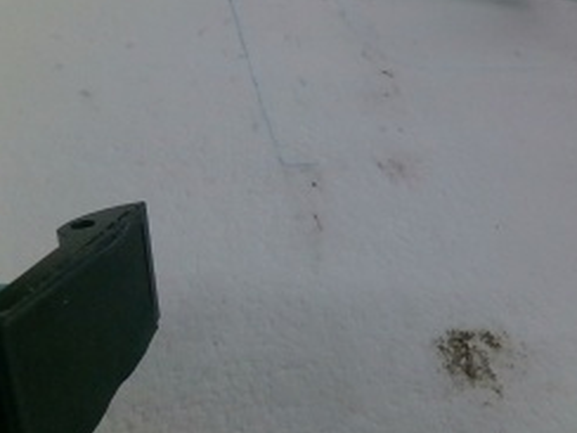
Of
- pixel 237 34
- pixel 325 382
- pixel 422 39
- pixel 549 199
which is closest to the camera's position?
pixel 325 382

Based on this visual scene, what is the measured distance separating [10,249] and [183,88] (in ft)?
0.272

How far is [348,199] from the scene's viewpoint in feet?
0.596

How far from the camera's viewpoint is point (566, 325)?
16.6 cm

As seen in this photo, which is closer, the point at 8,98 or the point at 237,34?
the point at 8,98

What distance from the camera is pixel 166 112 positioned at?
0.190 m

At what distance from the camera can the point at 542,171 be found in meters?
0.207

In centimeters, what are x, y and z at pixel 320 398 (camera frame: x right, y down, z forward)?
(0.9, 4.9, 14.1)

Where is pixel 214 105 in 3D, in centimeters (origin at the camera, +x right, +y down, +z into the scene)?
(-2.7, -4.2, 19.6)

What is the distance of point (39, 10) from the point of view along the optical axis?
0.210 meters

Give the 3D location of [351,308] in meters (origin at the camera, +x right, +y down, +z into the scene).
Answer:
(0.020, 0.028, 0.157)

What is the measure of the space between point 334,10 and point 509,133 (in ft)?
0.339

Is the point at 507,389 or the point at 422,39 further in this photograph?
the point at 422,39

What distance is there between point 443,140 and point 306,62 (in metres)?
0.068

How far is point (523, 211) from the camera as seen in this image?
0.192 metres

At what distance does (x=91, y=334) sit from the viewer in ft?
0.241

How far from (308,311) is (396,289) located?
0.030m

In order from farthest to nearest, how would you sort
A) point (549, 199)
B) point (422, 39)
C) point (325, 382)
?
point (422, 39), point (549, 199), point (325, 382)

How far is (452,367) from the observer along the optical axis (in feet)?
0.497

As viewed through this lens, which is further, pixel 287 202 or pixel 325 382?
pixel 287 202

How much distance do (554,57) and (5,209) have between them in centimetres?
26.2

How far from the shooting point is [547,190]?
201mm

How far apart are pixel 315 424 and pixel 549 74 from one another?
0.705ft
